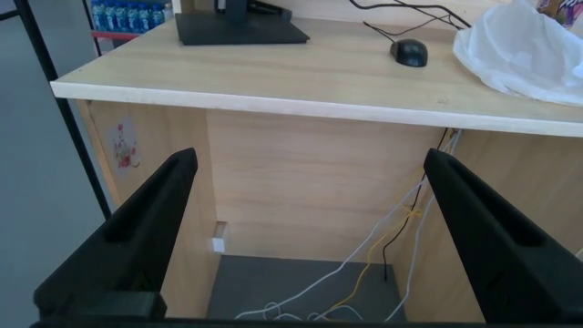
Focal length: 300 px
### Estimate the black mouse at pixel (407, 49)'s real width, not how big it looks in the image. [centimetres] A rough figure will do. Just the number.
6

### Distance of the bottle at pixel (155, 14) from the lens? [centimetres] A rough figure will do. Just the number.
122

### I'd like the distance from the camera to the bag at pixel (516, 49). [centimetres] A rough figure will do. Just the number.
38

